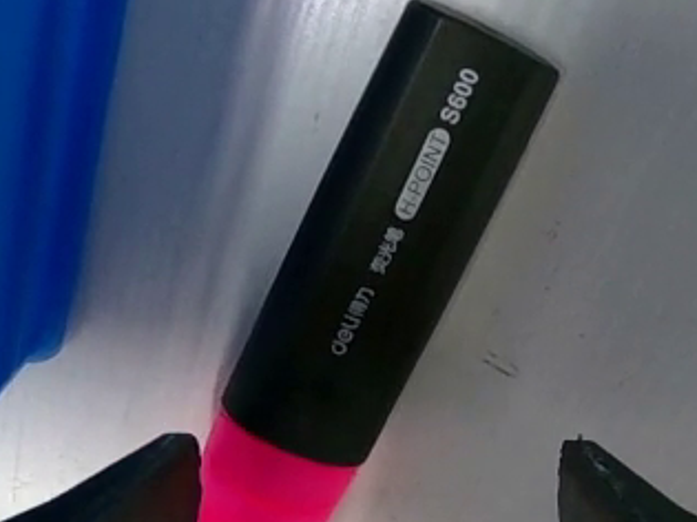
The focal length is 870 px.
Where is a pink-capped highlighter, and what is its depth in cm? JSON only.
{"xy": [434, 140], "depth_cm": 12.3}
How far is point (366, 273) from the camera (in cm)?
13.2
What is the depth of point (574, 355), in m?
0.152
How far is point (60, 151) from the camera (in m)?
0.128
